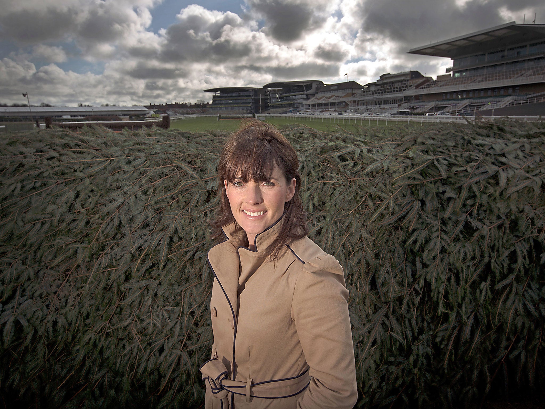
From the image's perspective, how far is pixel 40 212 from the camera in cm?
296

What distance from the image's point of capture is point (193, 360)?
107 inches

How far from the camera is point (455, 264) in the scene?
2.79 metres

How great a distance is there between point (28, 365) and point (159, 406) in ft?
4.41

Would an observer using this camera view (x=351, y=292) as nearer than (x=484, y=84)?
Yes

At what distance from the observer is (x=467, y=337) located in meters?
2.86

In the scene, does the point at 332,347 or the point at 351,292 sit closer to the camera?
the point at 332,347

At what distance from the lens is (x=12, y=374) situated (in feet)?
9.66

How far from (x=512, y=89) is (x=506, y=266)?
63935 millimetres

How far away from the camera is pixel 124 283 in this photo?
9.20ft

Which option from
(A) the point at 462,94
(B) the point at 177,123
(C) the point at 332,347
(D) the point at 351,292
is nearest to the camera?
(C) the point at 332,347

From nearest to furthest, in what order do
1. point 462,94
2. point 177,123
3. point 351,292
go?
point 351,292 < point 177,123 < point 462,94

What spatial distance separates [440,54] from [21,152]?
252ft

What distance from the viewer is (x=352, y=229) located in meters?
2.69

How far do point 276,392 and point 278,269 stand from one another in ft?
1.80

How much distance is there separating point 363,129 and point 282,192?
2893mm

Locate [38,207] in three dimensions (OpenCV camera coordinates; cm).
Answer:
(-228, 2, 297)

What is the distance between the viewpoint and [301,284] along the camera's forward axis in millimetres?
1262

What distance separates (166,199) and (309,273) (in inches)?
77.6

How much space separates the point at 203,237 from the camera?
2.68 metres

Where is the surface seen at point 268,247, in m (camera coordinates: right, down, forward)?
(-0.02, 0.20, 1.40)

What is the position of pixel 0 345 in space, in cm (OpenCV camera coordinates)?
(-260, 135, 292)

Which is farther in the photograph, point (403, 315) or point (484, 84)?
point (484, 84)
